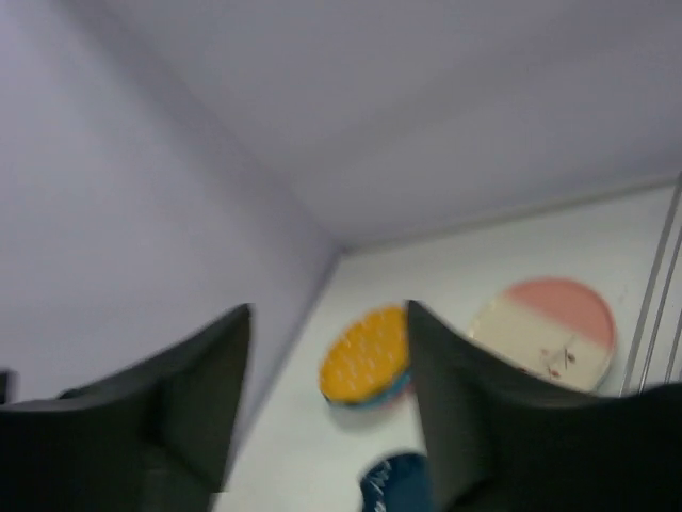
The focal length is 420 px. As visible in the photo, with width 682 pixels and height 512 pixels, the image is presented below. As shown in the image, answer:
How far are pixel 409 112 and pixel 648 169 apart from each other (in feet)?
1.23

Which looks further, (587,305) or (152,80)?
(152,80)

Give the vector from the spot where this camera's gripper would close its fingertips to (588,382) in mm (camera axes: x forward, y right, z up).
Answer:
(292, 265, -111)

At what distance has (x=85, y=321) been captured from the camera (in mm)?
698

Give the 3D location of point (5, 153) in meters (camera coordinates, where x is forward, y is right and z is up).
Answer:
(0.654, -0.530, 0.166)

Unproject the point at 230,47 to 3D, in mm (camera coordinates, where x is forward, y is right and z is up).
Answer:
(748, -201, 378)

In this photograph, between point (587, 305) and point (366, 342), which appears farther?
point (366, 342)

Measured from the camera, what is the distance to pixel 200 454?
94 millimetres

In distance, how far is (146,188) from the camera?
795mm

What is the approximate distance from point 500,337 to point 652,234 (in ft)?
0.77

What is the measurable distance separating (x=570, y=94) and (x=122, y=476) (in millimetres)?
687

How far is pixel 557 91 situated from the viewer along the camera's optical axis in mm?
592

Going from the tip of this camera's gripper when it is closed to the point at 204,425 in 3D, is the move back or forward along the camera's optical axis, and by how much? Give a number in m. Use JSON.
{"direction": "back", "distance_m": 0.054}

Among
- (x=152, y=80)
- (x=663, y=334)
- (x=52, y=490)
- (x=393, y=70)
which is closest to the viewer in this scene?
(x=52, y=490)

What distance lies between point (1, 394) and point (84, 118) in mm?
528

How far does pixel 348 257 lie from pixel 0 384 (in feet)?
2.38

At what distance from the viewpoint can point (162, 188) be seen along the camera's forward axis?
2.674ft

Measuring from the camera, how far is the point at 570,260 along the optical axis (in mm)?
595

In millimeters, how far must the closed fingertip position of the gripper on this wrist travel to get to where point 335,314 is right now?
758

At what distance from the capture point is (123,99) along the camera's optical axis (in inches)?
30.97

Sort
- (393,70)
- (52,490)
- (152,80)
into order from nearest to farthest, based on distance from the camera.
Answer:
(52,490) → (393,70) → (152,80)

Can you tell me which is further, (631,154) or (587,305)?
(631,154)

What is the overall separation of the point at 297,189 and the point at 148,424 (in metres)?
0.95

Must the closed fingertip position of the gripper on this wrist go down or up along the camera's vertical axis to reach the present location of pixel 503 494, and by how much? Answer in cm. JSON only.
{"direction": "down", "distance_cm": 1.7}

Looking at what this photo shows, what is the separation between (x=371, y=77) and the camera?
689 mm

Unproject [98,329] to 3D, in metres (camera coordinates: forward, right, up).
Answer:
(0.708, -0.415, -0.119)

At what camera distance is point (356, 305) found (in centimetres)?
87.0
